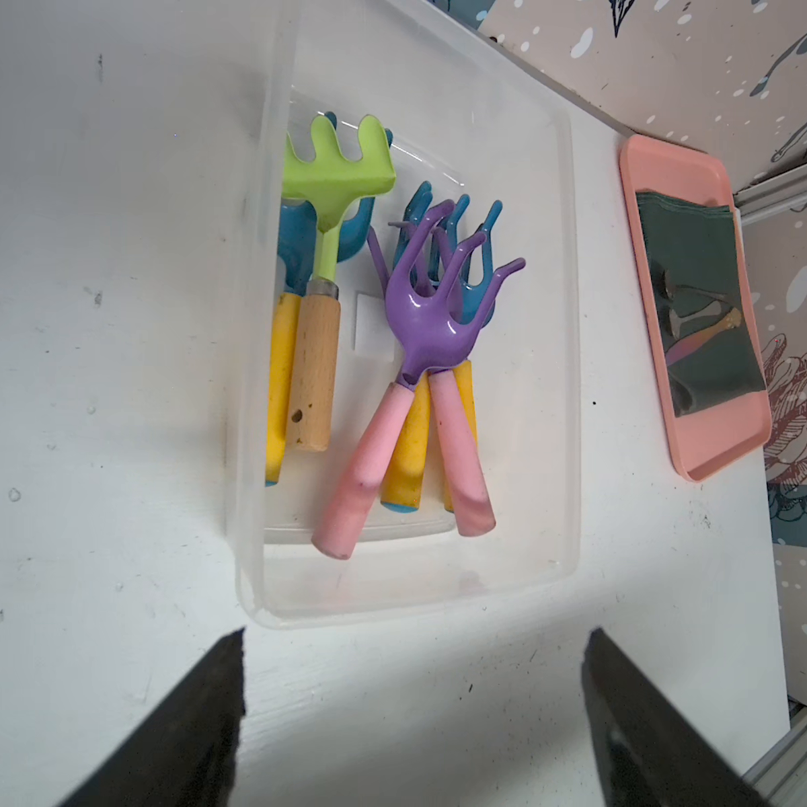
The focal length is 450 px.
Teleop check — nudging the hand 3 inches forward, would it still be short of the pink handle @ (343, 519)?
[1] No [2] Yes
Answer:
2
How far apart sideways are the gripper tips and the pink handle @ (343, 519), and in what direction?
[1] left: 1.6 inches [2] right: 1.6 inches
Answer:
1
